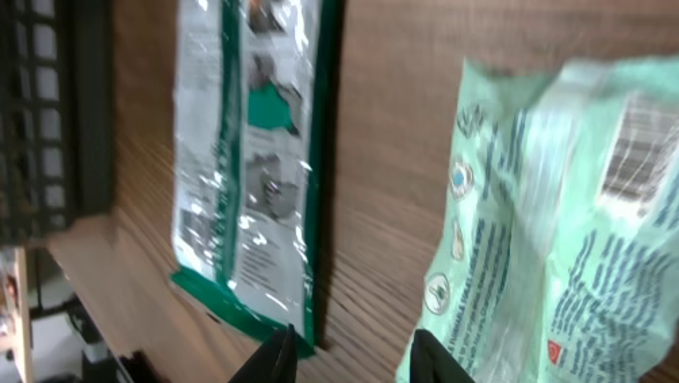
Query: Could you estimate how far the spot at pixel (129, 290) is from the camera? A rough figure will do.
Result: 46cm
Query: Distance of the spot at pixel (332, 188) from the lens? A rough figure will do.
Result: 22cm
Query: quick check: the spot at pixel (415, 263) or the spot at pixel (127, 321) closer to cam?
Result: the spot at pixel (415, 263)
